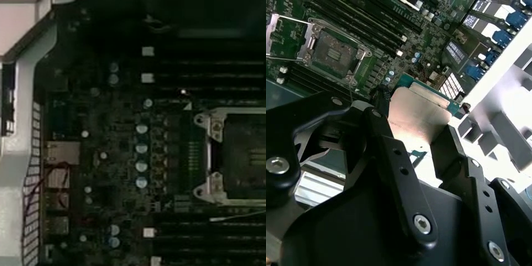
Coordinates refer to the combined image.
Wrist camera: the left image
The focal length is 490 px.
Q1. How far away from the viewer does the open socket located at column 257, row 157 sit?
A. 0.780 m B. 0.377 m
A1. B. 0.377 m

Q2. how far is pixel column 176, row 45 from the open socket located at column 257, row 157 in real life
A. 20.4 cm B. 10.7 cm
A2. B. 10.7 cm

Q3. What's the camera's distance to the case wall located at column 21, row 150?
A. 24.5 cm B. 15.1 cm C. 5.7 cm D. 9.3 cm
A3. A. 24.5 cm

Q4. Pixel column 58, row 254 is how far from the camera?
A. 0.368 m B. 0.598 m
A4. A. 0.368 m

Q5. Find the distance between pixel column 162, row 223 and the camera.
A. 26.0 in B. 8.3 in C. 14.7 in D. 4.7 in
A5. C. 14.7 in

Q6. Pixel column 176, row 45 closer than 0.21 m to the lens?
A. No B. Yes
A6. A. No

